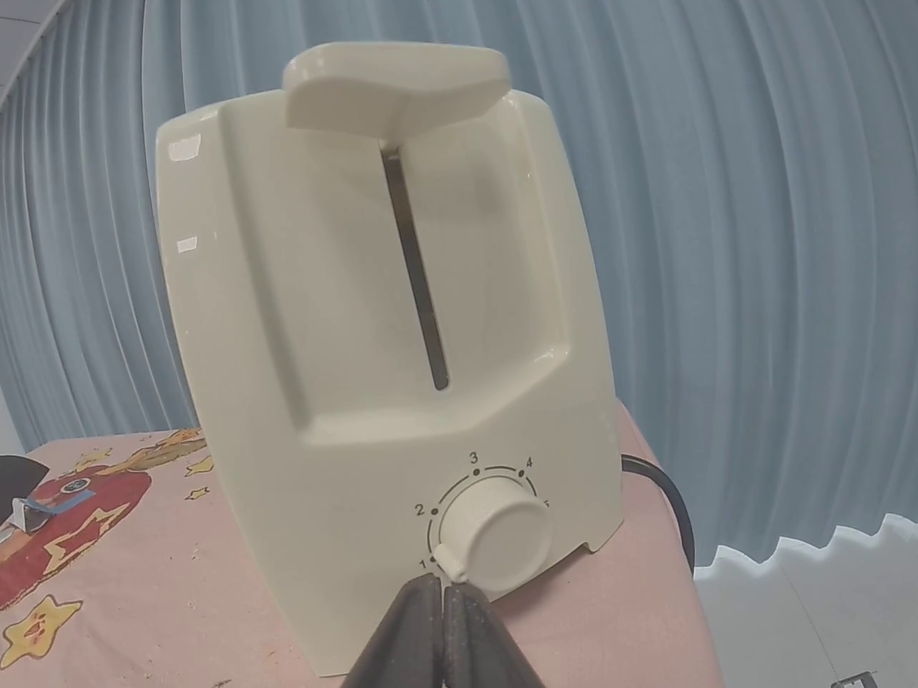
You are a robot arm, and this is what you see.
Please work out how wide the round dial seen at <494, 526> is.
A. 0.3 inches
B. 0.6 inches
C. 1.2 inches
C
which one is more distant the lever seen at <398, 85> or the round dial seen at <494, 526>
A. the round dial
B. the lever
A
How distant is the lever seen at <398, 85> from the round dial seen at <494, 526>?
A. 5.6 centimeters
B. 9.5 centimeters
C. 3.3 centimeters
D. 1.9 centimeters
B
